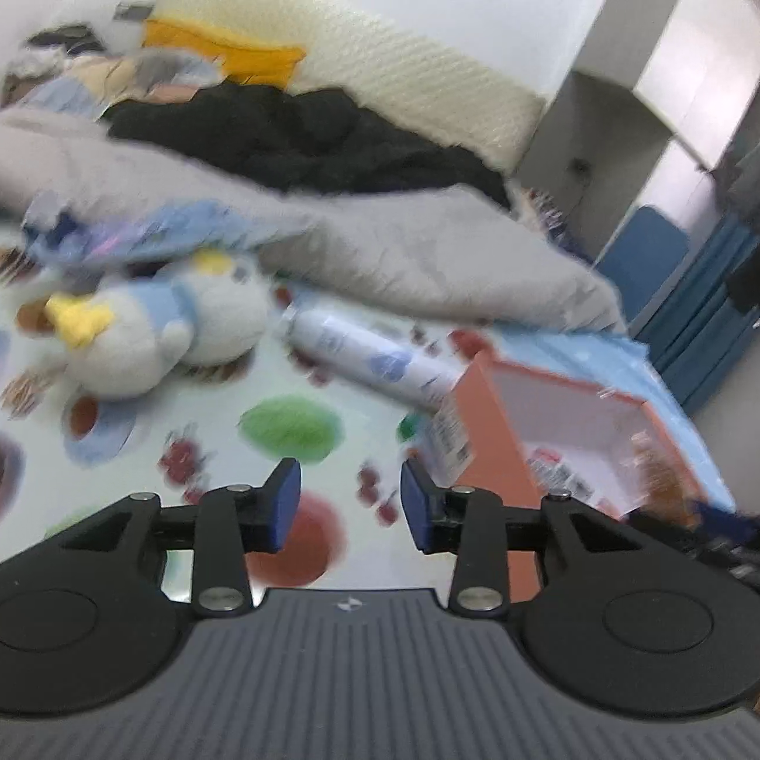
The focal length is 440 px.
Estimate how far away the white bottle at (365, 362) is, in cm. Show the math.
Actual size ≈ 6.0 cm
Edges: (358, 380), (377, 332)
Apparent size = √((377 − 358)² + (380 − 332)²) = 52 px
Distance = focal length × actual size / apparent size = 440 × 6.0 / 52 = 50.8 cm
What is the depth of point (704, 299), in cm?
184.5
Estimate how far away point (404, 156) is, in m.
0.816
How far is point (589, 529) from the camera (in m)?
0.083
